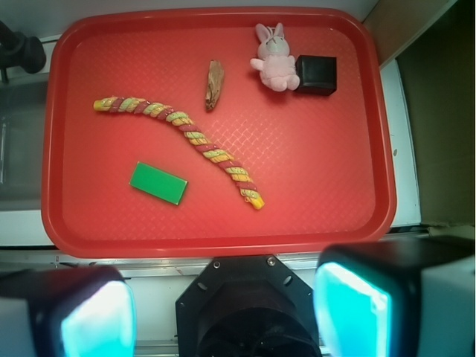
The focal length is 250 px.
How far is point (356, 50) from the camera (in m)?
0.304
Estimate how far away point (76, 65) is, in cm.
29.9
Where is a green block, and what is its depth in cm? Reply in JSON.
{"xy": [158, 184], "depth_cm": 27.1}
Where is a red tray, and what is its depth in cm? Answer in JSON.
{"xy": [222, 239], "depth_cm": 27.8}
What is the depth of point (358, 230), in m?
0.281
